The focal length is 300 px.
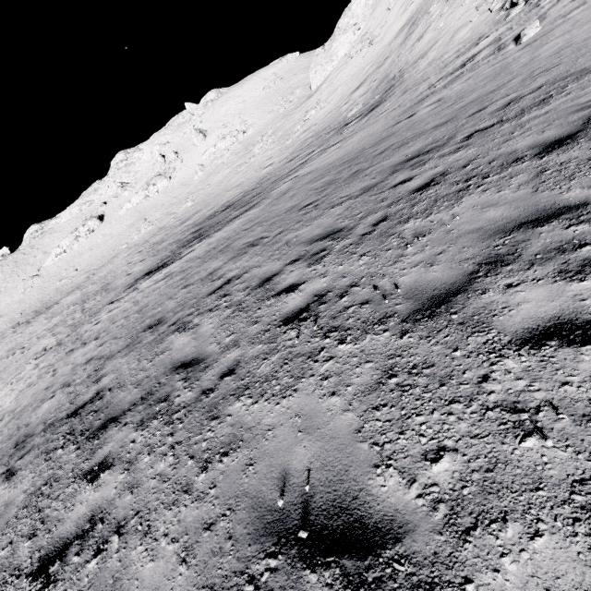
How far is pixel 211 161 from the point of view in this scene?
4872 centimetres

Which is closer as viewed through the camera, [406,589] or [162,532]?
[406,589]

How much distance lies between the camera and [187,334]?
6.71 m

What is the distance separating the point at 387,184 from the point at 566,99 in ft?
12.5

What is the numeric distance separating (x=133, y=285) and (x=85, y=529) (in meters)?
19.7

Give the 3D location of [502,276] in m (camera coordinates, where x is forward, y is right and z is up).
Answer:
(3.17, 2.23, 0.20)

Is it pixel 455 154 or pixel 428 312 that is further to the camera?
pixel 455 154

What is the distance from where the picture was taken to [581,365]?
7.00 ft

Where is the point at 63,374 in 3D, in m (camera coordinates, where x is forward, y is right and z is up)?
(11.44, -8.99, -3.06)

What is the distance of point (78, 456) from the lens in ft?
16.2

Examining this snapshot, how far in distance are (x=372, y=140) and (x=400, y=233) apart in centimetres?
1148

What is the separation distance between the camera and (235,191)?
33.0 meters

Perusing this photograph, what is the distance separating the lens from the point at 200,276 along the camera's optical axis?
10.7 m

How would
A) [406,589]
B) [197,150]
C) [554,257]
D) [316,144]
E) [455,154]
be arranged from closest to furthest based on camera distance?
[406,589]
[554,257]
[455,154]
[316,144]
[197,150]

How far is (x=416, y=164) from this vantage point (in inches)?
309

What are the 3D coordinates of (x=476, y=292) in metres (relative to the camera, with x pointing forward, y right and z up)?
(3.19, 1.96, 0.03)

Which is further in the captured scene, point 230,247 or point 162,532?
point 230,247

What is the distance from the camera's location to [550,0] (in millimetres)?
13234

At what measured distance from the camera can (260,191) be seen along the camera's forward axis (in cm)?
2312

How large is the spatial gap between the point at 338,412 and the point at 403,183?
623cm

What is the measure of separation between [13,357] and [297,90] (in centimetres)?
4920

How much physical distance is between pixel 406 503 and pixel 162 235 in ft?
134

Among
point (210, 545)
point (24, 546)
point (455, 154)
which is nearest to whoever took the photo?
point (210, 545)
